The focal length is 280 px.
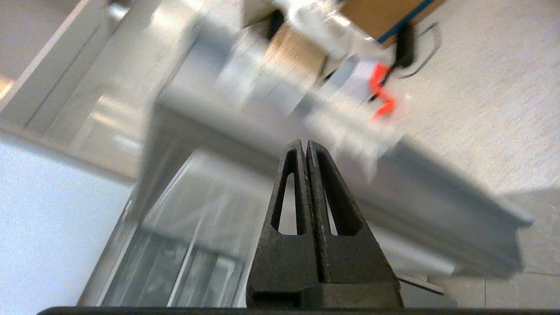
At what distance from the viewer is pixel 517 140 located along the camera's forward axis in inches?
11.71

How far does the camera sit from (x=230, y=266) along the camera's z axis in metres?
0.774

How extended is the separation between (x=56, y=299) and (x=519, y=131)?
768 millimetres

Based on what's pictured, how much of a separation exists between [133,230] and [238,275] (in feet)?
0.968

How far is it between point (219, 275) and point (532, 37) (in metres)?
0.783

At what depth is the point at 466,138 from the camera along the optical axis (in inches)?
13.60

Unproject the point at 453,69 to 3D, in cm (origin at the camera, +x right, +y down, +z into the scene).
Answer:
(24.4, -12.6, 39.8)

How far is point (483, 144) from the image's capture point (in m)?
0.326

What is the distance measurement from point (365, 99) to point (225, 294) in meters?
0.607

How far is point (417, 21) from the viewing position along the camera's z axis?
20.41 inches

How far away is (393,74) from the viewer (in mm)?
506

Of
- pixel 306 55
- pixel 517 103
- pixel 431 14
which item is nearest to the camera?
pixel 517 103

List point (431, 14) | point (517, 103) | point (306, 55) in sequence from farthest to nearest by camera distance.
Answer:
1. point (306, 55)
2. point (431, 14)
3. point (517, 103)

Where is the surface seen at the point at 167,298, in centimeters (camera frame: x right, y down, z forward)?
(-27.6, 33.6, 67.8)

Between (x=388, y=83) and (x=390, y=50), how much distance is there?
0.120 meters

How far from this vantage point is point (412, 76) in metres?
0.463

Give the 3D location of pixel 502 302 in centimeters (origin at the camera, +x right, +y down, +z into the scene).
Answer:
(72.9, 47.7, 92.8)

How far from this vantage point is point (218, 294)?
0.752m

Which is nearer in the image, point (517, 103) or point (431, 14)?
point (517, 103)

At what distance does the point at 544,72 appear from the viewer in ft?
0.977

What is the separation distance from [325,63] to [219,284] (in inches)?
27.86

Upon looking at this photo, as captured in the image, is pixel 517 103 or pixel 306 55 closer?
pixel 517 103
